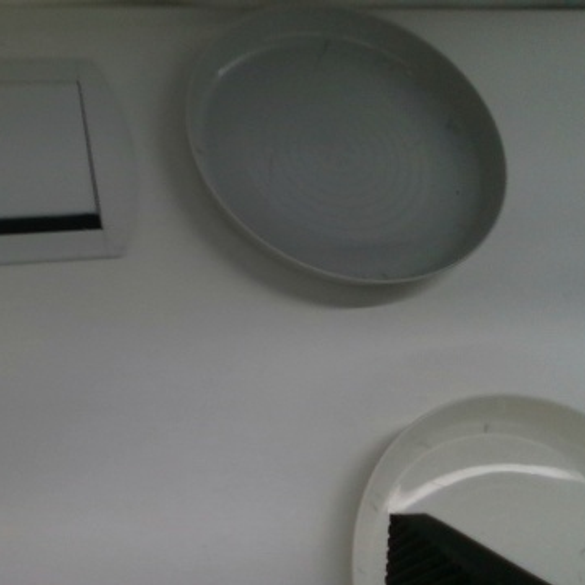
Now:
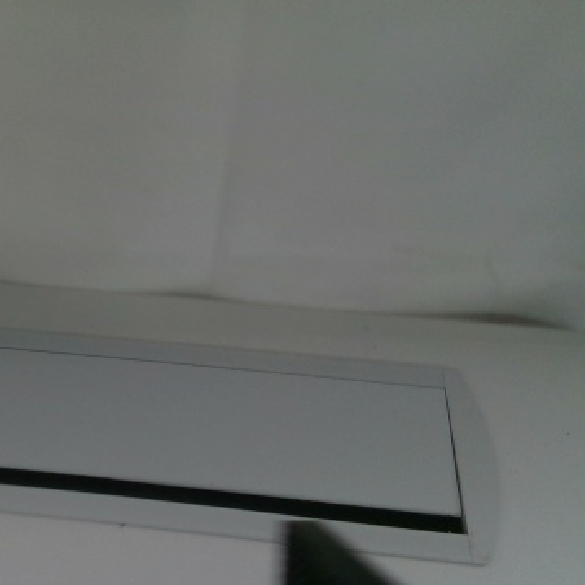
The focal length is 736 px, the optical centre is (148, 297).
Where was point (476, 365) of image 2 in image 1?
[111, 57]
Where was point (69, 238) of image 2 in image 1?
out of view
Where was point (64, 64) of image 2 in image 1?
out of view
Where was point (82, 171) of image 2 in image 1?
out of view
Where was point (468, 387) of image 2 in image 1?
[103, 80]
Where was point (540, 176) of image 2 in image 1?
out of view
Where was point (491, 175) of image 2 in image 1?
out of view
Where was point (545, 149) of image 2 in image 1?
out of view
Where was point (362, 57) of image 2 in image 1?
out of view
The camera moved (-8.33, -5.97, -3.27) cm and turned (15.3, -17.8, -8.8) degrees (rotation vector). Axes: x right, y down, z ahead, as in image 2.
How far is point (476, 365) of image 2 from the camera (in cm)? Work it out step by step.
Match in image 1: (111, 57)
Lens distortion: small
With the camera's turn undone = (111, 57) rotated by (-15.3, 17.8, 8.8) degrees = (363, 272)
Parallax in x = 363 − 476 = -113 px
Pixels from centre = 363 − 148 = 215 px
Depth = (focal length × move right − pixels from centre × move ahead) / parallax = (736 × (-8.33) − 215 × (-3.27)) / (-113) = (-6130.88 − (-703.05)) / (-113) = -5427.83 / (-113) = 48.0 cm
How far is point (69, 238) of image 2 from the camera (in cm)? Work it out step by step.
Match in image 1: out of view, so can't triangulate
Depth ≈ 48.1 cm
